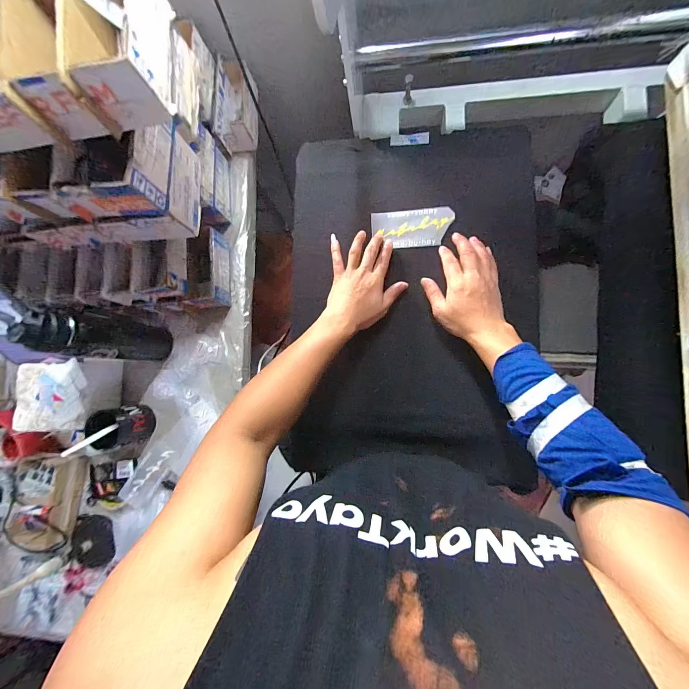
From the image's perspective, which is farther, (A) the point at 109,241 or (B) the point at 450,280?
(A) the point at 109,241

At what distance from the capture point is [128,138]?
0.395 m

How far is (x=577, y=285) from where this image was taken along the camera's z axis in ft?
1.911

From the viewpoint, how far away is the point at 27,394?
64.4 centimetres

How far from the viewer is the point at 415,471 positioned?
1.561 ft

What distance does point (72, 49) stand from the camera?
1.110 ft

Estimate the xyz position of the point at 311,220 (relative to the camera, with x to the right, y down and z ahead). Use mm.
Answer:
(-61, -230, 559)

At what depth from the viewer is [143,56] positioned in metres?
0.338

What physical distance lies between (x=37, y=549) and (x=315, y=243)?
93.6 centimetres

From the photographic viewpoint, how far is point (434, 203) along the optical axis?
1.778 feet

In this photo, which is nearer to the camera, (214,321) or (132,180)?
(132,180)

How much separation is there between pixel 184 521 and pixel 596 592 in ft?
0.977

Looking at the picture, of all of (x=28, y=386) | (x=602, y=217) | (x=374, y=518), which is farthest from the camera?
(x=28, y=386)

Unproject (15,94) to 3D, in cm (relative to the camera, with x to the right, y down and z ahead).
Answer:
(-36.3, -27.5, 33.2)

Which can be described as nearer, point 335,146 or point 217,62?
point 335,146

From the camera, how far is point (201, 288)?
2.286 ft

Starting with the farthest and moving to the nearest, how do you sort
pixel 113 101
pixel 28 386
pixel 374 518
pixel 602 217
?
pixel 28 386 → pixel 602 217 → pixel 113 101 → pixel 374 518

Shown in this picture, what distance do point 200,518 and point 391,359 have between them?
35.0 cm

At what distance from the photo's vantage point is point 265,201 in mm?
886

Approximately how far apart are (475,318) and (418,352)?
0.367 feet

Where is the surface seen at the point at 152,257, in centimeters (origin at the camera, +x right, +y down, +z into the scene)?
(-39.9, -18.2, 62.7)

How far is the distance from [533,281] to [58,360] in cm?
94.1

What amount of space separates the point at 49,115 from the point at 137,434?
58.9cm
